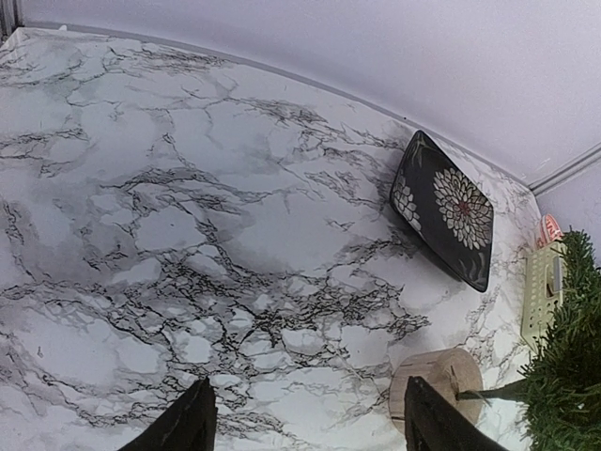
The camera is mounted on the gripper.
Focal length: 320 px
1. What forward distance along the approach axis separates the fingertips from the dark flower-patterned tray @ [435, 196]?
A) 0.34 m
B) 0.18 m
C) 0.05 m
D) 0.09 m
A
2. Sideways move to line up with the dark flower-patterned tray, please.
A) right by 0.18 m
B) left by 0.18 m
A
